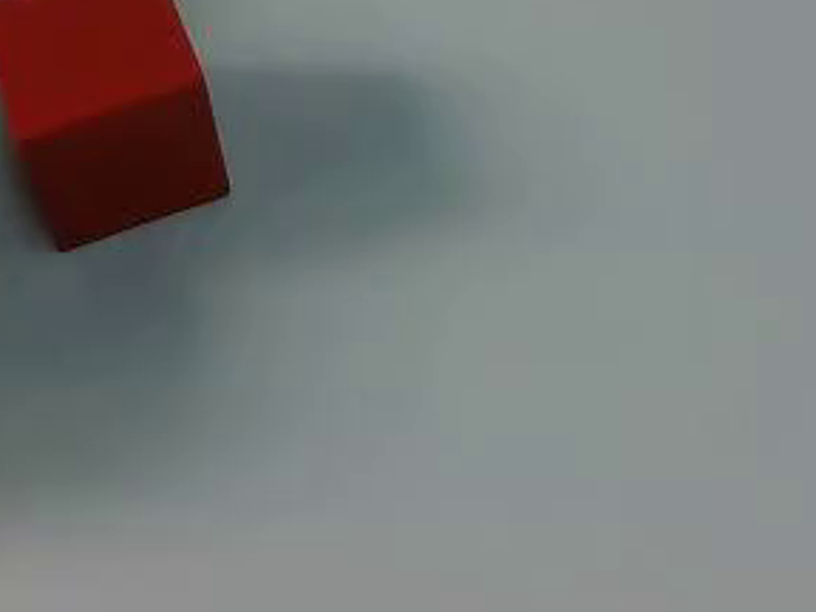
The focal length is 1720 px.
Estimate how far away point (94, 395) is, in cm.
42.9
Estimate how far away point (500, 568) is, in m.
0.39
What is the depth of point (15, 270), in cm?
45.2
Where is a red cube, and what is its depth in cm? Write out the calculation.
Location: (97, 75)
Edge pixels: (10, 128), (199, 65)
Size in the image = √((199 - 10)² + (128 - 65)²) = 199 px
True size ≈ 4.8 cm
Depth = focal length × true size / size in the image = 1720 × 4.8 / 199 = 41.5 cm
